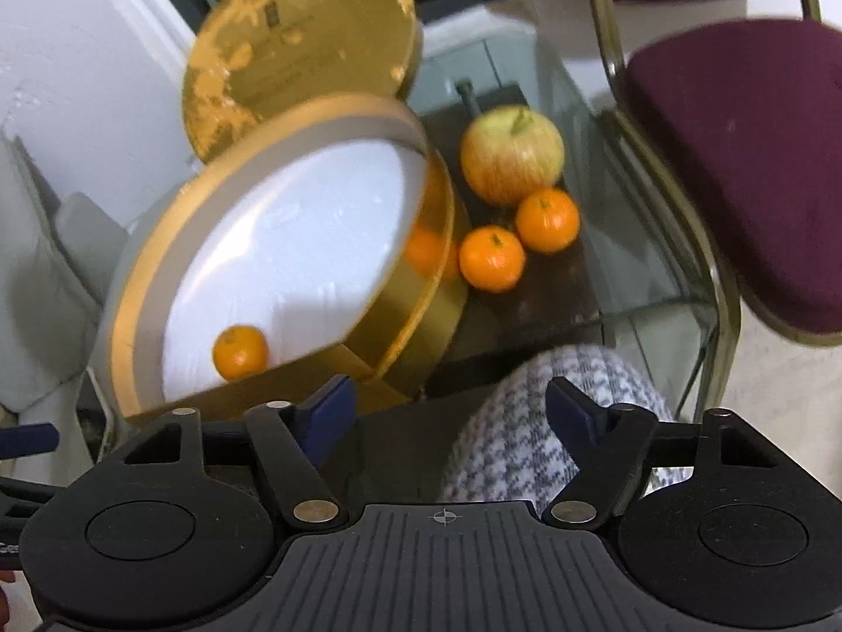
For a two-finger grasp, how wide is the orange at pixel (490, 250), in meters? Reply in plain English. Width-wise, the orange at pixel (490, 250) comes in at 0.044 m.
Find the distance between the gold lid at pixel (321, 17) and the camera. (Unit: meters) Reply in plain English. The range from the camera to the gold lid at pixel (321, 17) is 0.447 m.
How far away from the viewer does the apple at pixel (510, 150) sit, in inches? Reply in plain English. In this image, the depth of the apple at pixel (510, 150) is roughly 11.9 in.
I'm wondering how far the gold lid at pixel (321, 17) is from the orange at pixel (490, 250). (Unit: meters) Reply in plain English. The vector from the orange at pixel (490, 250) to the gold lid at pixel (321, 17) has a length of 0.396 m.
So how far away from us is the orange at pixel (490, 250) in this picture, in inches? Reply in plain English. In camera coordinates, the orange at pixel (490, 250) has a depth of 11.0 in.
